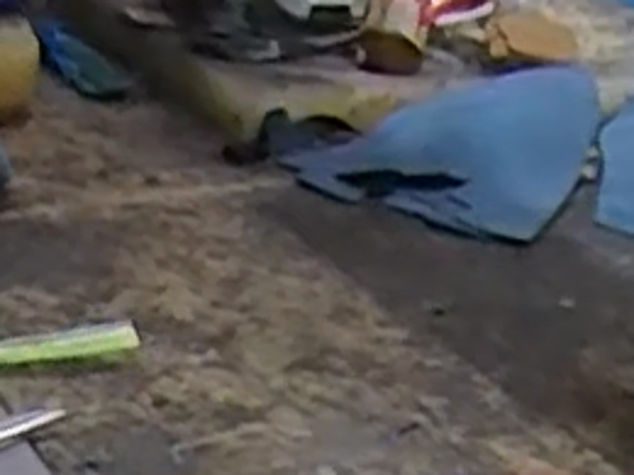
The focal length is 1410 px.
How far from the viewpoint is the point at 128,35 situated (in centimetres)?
127.6

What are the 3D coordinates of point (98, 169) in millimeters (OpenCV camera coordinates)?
(-164, -51, 1056)

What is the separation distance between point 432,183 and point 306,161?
0.103 metres

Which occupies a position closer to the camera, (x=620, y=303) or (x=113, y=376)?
(x=113, y=376)

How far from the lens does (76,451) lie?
0.726 meters

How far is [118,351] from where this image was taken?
31.99 inches

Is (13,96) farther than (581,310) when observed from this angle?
Yes

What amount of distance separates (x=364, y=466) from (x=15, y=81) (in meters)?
0.513

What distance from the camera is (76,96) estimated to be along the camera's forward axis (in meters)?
1.148

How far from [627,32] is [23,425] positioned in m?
0.914

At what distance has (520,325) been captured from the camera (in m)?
0.936

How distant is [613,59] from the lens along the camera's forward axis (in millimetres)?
1357

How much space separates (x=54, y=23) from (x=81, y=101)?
0.671ft

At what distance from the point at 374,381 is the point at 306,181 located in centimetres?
28.7

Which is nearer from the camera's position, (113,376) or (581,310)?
(113,376)

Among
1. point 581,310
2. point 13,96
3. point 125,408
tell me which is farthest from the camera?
point 13,96

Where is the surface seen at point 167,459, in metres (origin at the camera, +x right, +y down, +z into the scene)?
(-0.078, 0.115, 0.730)

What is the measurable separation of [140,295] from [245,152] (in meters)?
0.264

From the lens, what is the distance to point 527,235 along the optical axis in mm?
1064

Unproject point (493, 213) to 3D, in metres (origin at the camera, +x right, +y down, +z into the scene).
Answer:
(0.133, -0.018, 1.079)

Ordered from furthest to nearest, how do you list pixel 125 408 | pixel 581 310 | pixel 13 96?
1. pixel 13 96
2. pixel 581 310
3. pixel 125 408

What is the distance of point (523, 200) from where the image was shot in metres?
1.097

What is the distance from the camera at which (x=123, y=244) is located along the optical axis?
964mm
